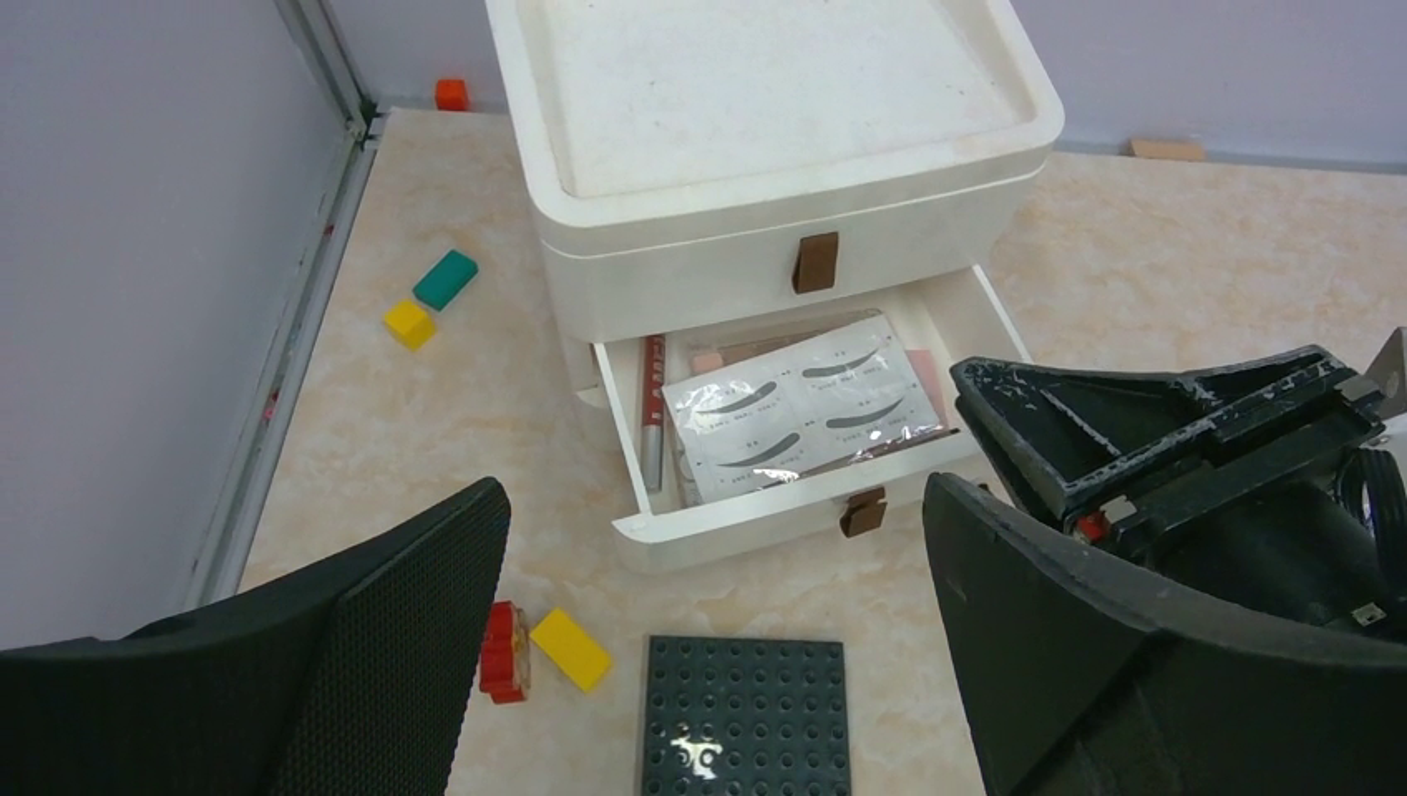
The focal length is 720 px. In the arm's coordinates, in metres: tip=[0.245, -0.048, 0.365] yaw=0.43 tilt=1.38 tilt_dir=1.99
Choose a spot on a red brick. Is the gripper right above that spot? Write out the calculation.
Red brick: pixel (501, 650)
Spot straight below the gripper: (676, 695)
Error right in the picture ~ -0.099 m
Error up in the picture ~ 0.016 m
Picture right, in the arm's axes = (cos(yaw), sin(yaw)) = (cos(0.43), sin(0.43)) = (0.909, 0.417)
Picture up, in the arm's axes = (-sin(yaw), cos(yaw)) = (-0.417, 0.909)
Move = error right * picture right + error up * picture up = -0.099 * (0.909, 0.417) + 0.016 * (-0.417, 0.909) = (-0.097, -0.027) m
Target = tip + move = (0.245, -0.048) + (-0.097, -0.027) = (0.148, -0.075) m
Length of the move = sqrt((-0.097)**2 + (-0.027)**2) = 0.101 m
Lined up (within 0.02 m)? 0.101 >= 0.02, so no
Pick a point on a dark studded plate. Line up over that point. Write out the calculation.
Dark studded plate: pixel (744, 713)
Spot straight below the gripper: (676, 695)
Error right in the picture ~ 0.043 m
Error up in the picture ~ -0.010 m
Picture right, in the arm's axes = (cos(yaw), sin(yaw)) = (cos(0.43), sin(0.43)) = (0.909, 0.417)
Picture up, in the arm's axes = (-sin(yaw), cos(yaw)) = (-0.417, 0.909)
Move = error right * picture right + error up * picture up = 0.043 * (0.909, 0.417) + (-0.010) * (-0.417, 0.909) = (0.043, 0.009) m
Target = tip + move = (0.245, -0.048) + (0.043, 0.009) = (0.288, -0.039) m
Length of the move = sqrt(0.043**2 + 0.009**2) = 0.044 m
Lined up before the move (within 0.02 m)? 0.044 >= 0.02, so no
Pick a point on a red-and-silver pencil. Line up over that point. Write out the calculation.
Red-and-silver pencil: pixel (654, 407)
Spot straight below the gripper: (676, 695)
Error right in the picture ~ -0.020 m
Error up in the picture ~ 0.154 m
Picture right, in the arm's axes = (cos(yaw), sin(yaw)) = (cos(0.43), sin(0.43)) = (0.909, 0.417)
Picture up, in the arm's axes = (-sin(yaw), cos(yaw)) = (-0.417, 0.909)
Move = error right * picture right + error up * picture up = -0.020 * (0.909, 0.417) + 0.154 * (-0.417, 0.909) = (-0.082, 0.132) m
Target = tip + move = (0.245, -0.048) + (-0.082, 0.132) = (0.163, 0.084) m
Length of the move = sqrt((-0.082)**2 + 0.132**2) = 0.155 m
Lined up before the move (within 0.02 m)? 0.155 >= 0.02, so no
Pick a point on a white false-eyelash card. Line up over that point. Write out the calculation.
White false-eyelash card: pixel (805, 415)
Spot straight below the gripper: (676, 695)
Error right in the picture ~ 0.072 m
Error up in the picture ~ 0.148 m
Picture right, in the arm's axes = (cos(yaw), sin(yaw)) = (cos(0.43), sin(0.43)) = (0.909, 0.417)
Picture up, in the arm's axes = (-sin(yaw), cos(yaw)) = (-0.417, 0.909)
Move = error right * picture right + error up * picture up = 0.072 * (0.909, 0.417) + 0.148 * (-0.417, 0.909) = (0.004, 0.165) m
Target = tip + move = (0.245, -0.048) + (0.004, 0.165) = (0.249, 0.117) m
Length of the move = sqrt(0.004**2 + 0.165**2) = 0.165 m
Lined up before the move (within 0.02 m)? 0.165 >= 0.02, so no
